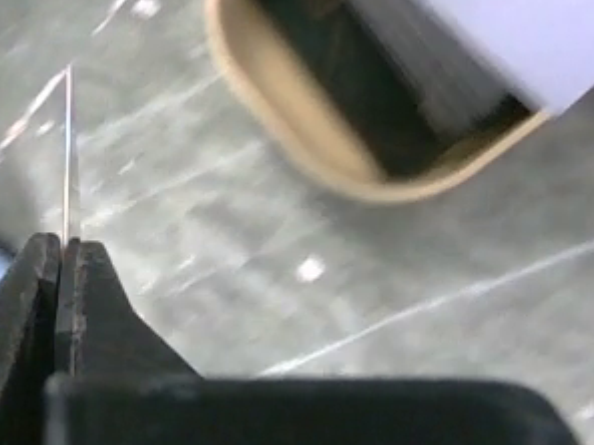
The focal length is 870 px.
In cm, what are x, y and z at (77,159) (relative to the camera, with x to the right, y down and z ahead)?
(-8.4, -2.4, 32.3)

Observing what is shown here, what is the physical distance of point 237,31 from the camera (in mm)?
287

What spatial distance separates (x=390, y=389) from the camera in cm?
3.6

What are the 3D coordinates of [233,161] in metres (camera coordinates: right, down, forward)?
(-0.024, -0.022, 0.317)

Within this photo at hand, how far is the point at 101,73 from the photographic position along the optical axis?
0.32 m

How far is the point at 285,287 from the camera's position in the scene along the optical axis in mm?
320

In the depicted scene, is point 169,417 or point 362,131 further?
point 362,131

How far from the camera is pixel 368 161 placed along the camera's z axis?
29.4cm

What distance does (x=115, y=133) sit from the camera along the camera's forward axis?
12.62 inches

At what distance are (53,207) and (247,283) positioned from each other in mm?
80

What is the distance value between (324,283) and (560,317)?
7.6cm

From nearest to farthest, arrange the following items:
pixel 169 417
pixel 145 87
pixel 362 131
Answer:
pixel 169 417, pixel 362 131, pixel 145 87

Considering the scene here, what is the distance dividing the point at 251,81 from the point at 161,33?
0.179 ft

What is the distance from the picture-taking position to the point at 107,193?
0.32m

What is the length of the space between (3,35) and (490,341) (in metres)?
0.21

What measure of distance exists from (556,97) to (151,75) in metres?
0.14

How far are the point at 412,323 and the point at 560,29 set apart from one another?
11.0 cm

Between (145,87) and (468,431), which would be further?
(145,87)

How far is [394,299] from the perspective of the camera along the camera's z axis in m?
0.32

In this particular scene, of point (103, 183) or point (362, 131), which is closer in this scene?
point (362, 131)

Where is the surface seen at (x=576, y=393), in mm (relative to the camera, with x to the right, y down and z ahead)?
(87, 54, 313)

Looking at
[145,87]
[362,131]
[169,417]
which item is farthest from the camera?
[145,87]

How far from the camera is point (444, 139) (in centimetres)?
29.0
